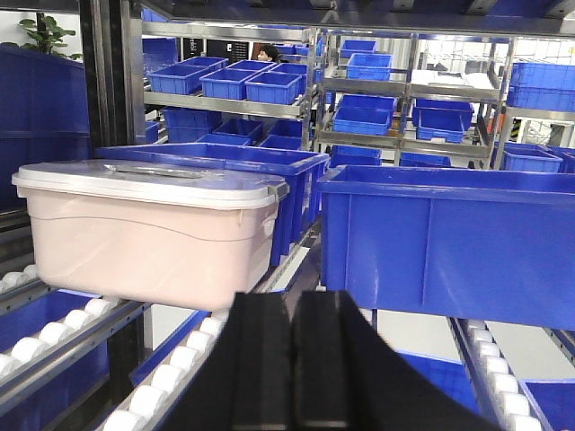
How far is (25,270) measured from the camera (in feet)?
1.94

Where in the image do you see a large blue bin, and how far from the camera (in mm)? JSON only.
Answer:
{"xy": [449, 242], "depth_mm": 556}

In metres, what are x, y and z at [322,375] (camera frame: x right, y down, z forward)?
(0.007, 0.033, 0.085)

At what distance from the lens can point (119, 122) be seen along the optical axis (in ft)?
3.00

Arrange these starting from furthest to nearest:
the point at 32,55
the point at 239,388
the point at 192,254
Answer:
the point at 32,55, the point at 192,254, the point at 239,388

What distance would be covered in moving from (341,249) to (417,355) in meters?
0.78

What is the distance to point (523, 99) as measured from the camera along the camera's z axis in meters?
2.54

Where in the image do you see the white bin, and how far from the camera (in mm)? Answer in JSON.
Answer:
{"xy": [143, 239], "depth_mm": 512}

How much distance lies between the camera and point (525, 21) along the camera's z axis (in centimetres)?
84.0

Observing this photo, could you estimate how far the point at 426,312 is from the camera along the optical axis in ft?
1.91

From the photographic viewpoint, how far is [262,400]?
0.08 m

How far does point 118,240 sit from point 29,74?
1.723 ft

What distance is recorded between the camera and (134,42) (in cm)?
89.9

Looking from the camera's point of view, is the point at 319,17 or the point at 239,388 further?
the point at 319,17

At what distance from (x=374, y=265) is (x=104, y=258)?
1.099ft

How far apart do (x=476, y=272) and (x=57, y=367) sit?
1.600 feet

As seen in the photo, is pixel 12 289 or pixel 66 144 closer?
pixel 12 289

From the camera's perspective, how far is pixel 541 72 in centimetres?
251.0

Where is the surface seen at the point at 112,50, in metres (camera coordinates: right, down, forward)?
(-0.348, -0.301, 0.892)
